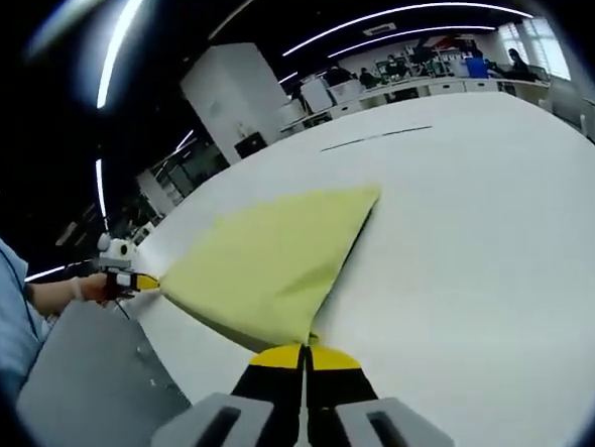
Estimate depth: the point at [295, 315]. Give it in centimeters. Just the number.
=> 15.0
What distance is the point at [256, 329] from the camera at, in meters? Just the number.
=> 0.156
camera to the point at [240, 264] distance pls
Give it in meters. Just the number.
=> 0.253
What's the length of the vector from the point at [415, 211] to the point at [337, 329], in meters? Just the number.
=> 0.135
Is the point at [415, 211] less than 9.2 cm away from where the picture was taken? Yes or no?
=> no
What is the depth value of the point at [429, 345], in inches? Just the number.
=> 3.5
